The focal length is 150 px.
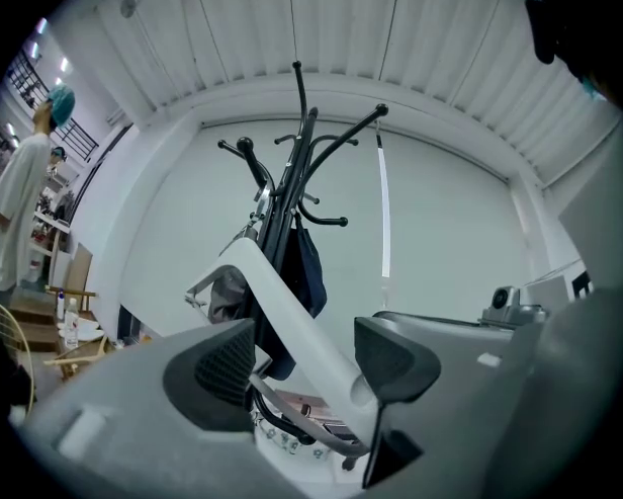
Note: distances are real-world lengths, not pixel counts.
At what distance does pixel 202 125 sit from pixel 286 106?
964 mm

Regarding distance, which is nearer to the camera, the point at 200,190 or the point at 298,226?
the point at 298,226

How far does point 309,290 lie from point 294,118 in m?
1.501

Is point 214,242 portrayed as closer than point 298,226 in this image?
No

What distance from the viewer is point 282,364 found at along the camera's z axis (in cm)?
19.6

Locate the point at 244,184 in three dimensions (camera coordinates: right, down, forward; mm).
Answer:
(-433, -417, 890)

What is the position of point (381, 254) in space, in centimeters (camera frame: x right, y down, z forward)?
(35.3, 2.6, 72.7)

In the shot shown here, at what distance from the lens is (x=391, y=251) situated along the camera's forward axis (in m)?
0.739

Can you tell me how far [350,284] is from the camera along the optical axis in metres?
0.682

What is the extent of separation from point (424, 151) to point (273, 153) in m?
1.251

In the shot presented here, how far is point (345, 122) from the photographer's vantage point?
107.9cm

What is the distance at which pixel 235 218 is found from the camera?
817mm

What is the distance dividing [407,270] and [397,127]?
125.3 centimetres

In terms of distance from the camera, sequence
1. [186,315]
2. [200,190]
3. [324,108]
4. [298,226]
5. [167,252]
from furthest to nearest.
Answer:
[324,108] > [200,190] > [167,252] > [186,315] > [298,226]

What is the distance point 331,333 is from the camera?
618mm

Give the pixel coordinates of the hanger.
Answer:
[289,313]

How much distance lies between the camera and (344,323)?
63.1cm

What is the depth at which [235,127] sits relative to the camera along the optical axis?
1124mm
